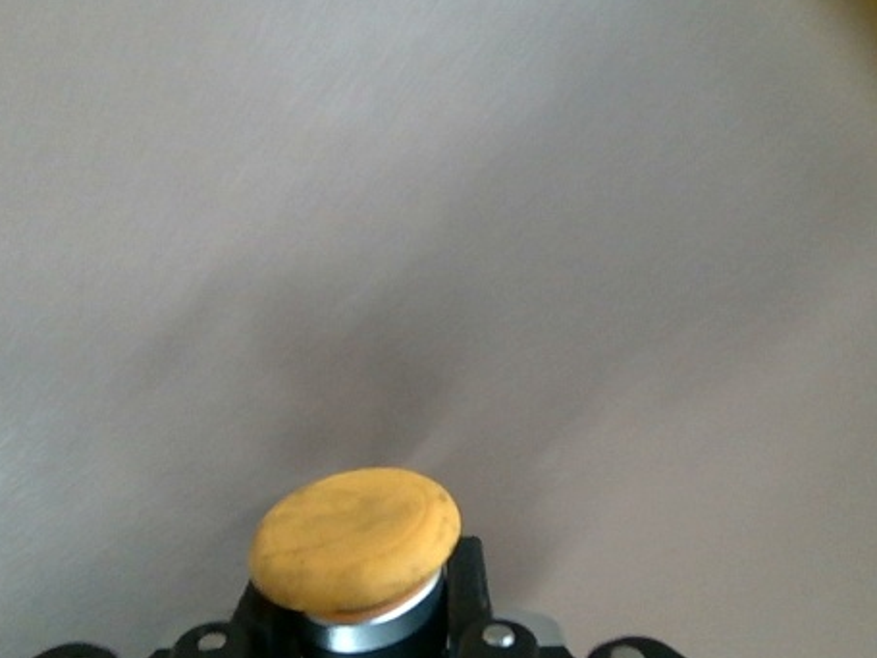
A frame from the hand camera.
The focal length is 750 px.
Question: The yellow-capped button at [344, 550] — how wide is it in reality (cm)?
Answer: About 3.8cm.

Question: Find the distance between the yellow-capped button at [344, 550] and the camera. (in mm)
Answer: The yellow-capped button at [344, 550] sits about 130mm away.

